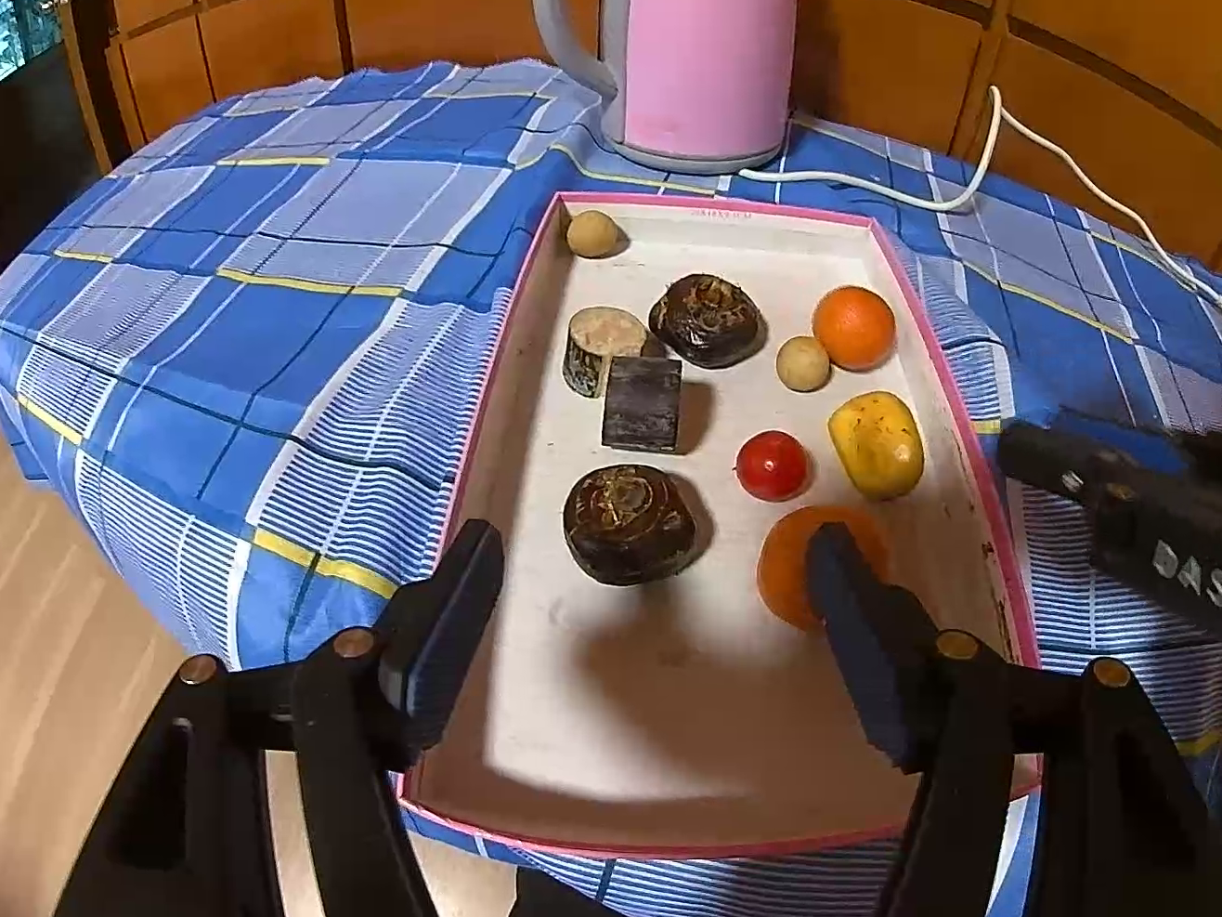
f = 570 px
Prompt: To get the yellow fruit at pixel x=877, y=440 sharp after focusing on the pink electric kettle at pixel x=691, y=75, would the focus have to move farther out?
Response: No.

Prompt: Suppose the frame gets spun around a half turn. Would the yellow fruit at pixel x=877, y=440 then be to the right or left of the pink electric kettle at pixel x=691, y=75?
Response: Left.

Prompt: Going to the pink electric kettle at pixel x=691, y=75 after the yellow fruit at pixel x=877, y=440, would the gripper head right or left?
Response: Left.

